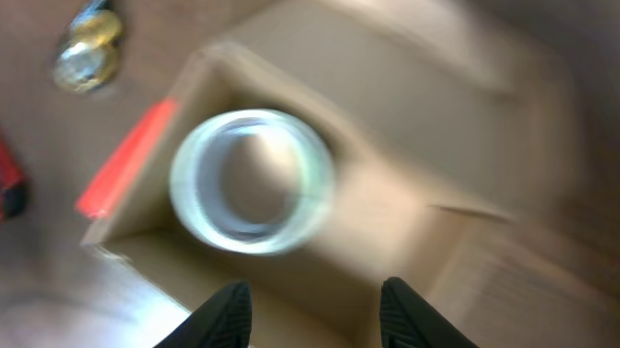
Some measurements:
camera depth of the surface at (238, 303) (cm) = 8.8
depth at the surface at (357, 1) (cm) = 29.4
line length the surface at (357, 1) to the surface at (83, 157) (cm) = 26.5
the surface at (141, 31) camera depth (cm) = 30.4
